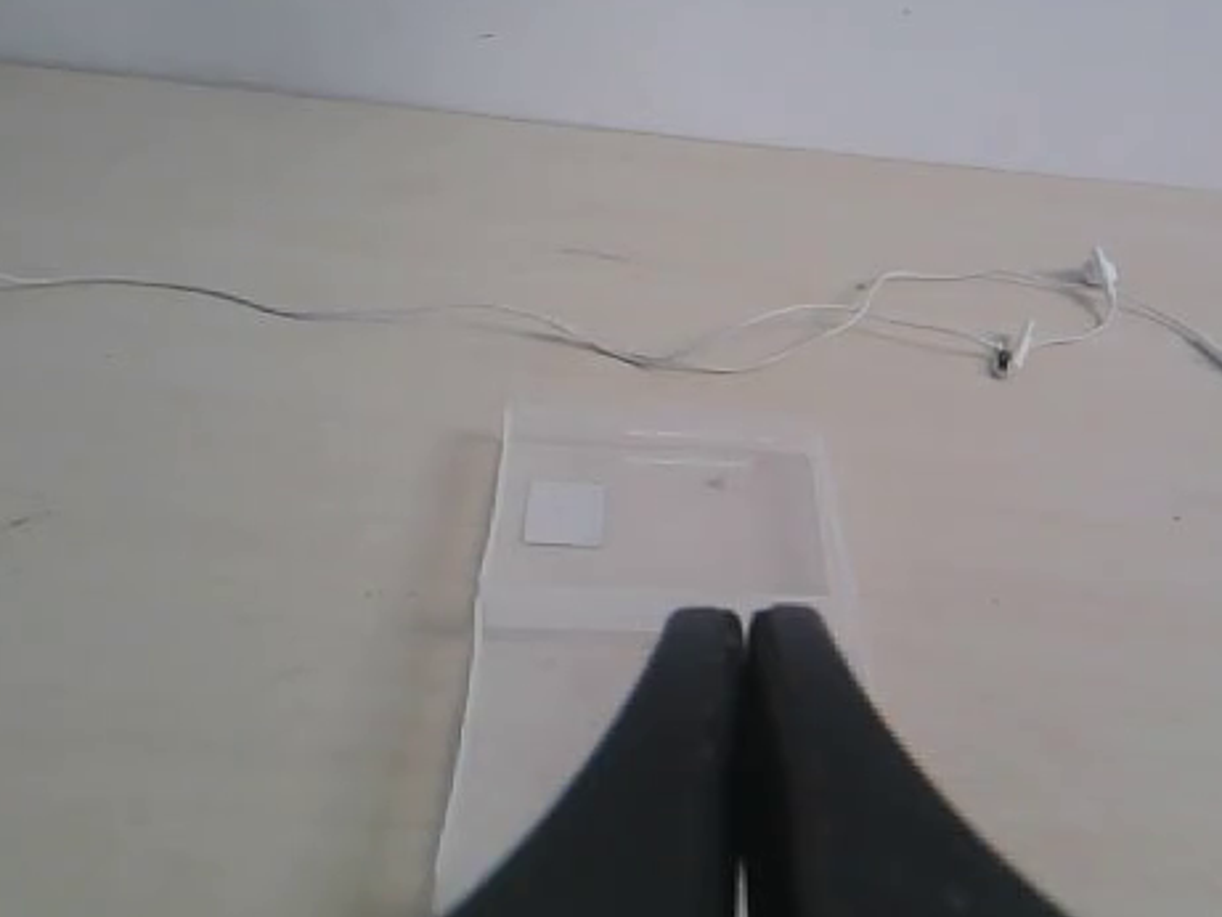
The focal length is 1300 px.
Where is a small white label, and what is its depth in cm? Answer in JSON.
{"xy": [563, 512], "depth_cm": 42.9}
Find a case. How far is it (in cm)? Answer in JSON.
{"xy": [666, 523], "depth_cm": 43.0}
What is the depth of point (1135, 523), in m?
0.46
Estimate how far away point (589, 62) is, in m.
0.67
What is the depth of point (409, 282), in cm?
54.2
